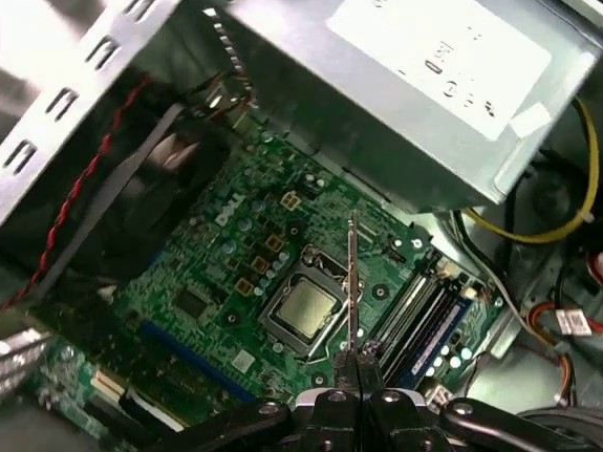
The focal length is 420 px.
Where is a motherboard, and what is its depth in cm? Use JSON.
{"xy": [234, 316], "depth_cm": 29.1}
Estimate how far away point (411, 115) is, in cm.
15.9
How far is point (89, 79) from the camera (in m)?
0.14
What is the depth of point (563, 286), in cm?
28.7
